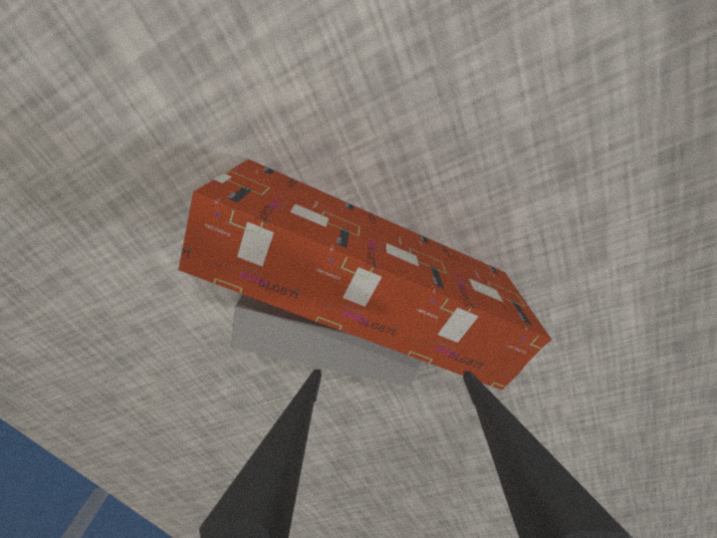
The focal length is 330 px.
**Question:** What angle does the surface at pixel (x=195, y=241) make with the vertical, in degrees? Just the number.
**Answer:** 90

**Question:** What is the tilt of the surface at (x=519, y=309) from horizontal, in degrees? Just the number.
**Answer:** 90

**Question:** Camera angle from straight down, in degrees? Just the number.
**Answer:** 29

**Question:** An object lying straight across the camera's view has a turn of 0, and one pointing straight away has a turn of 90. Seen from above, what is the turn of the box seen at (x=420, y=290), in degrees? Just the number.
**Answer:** 24

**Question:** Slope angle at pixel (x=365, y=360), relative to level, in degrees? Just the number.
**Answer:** 0

